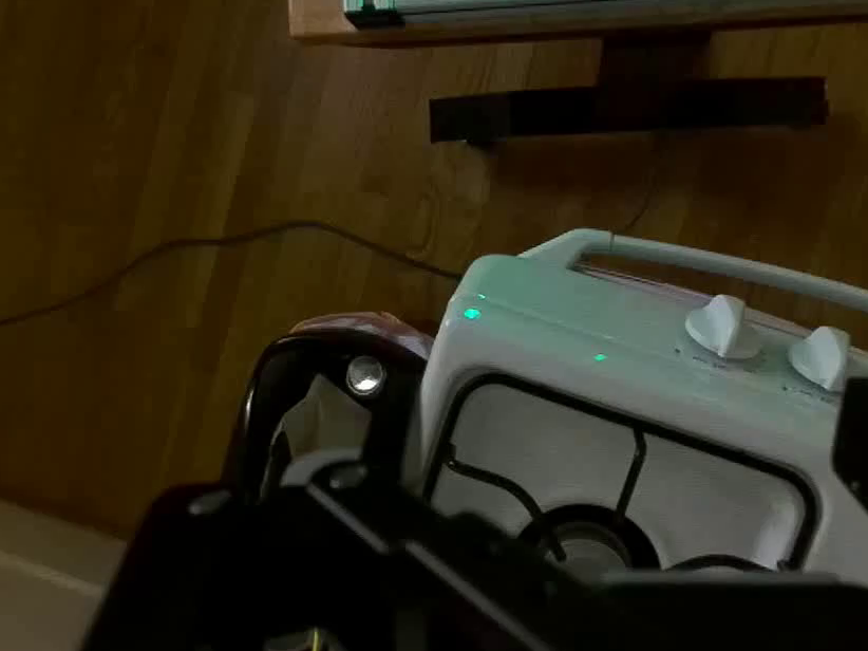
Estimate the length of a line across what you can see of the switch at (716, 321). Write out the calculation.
Physical span ≈ 4.1 cm
Edge pixels: (708, 302), (733, 358)
Span in pixels = √((733 - 708)² + (358 - 302)²) = 61 px
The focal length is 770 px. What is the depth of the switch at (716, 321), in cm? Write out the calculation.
Distance = focal length · physical span / span in pixels = 770 · 4.1 / 61 = 51.8 cm
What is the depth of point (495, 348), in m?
0.47
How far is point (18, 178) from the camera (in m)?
1.49
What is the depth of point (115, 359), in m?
1.50
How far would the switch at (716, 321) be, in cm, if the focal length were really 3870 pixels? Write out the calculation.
Distance = focal length · physical span / span in pixels = 3870 · 4.1 / 61 = 260.1 cm
